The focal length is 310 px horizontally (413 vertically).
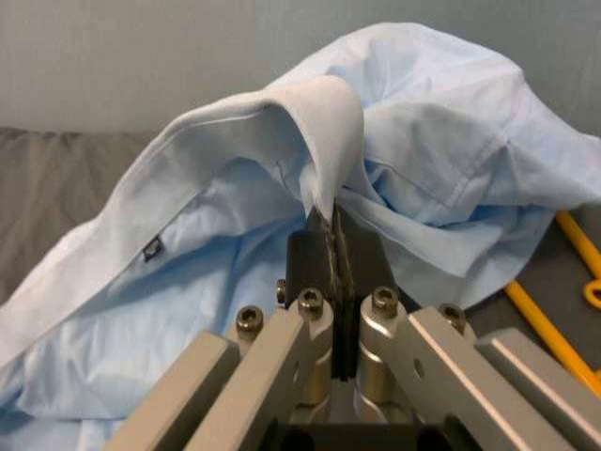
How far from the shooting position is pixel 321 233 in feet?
0.412

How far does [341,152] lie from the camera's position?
0.144 meters

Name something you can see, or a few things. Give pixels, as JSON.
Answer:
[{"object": "yellow hanger", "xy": [547, 331]}, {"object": "small dark label", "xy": [151, 248]}]

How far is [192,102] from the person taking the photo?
0.529m
